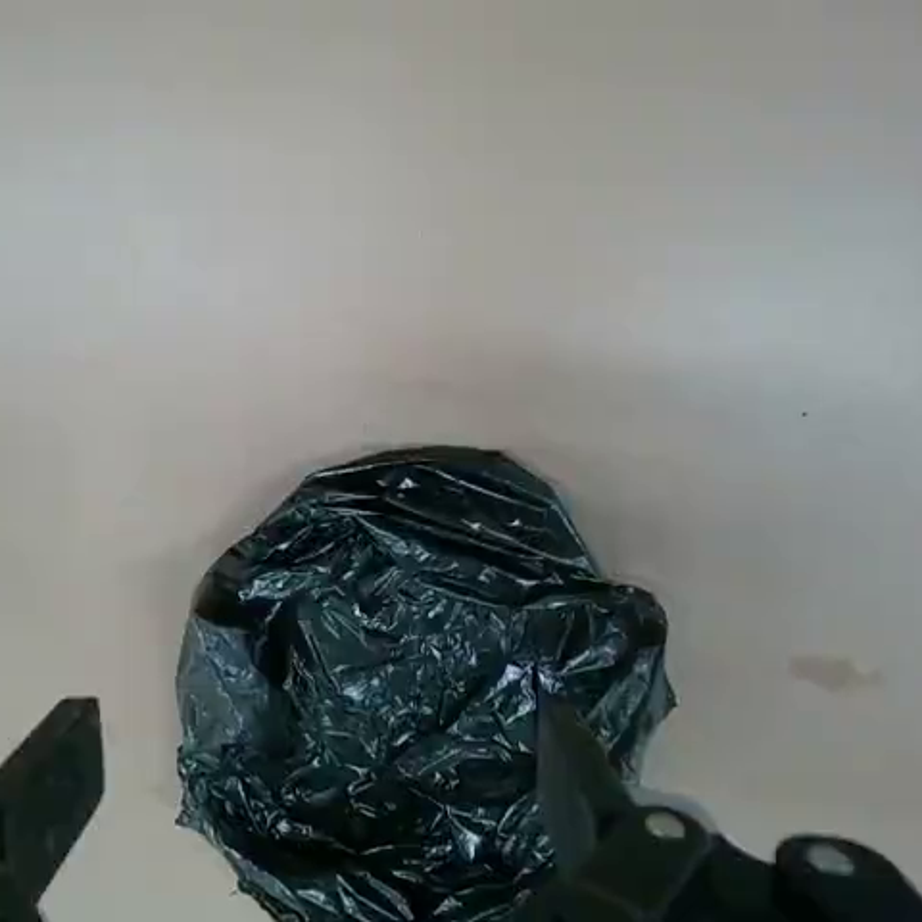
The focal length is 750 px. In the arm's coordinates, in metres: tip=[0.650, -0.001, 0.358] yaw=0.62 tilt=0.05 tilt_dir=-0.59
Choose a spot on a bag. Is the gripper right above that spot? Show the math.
Bag: at (419, 654)
Going straight down, the gripper lands at: (351, 454)
Offset right in the picture ≈ 0.048 m
Offset up in the picture ≈ -0.143 m
Picture right, in the arm's axes = (cos(yaw), sin(yaw)) = (cos(0.62), sin(0.62)) = (0.814, 0.581)
Picture up, in the arm's axes = (-sin(yaw), cos(yaw)) = (-0.581, 0.814)
Move = offset right * picture right + offset up * picture up = 0.048 * (0.814, 0.581) + (-0.143) * (-0.581, 0.814) = (0.122, -0.089) m
Target = tip + move = (0.650, -0.001) + (0.122, -0.089) = (0.772, -0.090) m
Distance to move = sqrt(0.122^2 + (-0.089)^2) = 0.151 m
Lined up (within 0.02 m)? 0.151 >= 0.02, so no
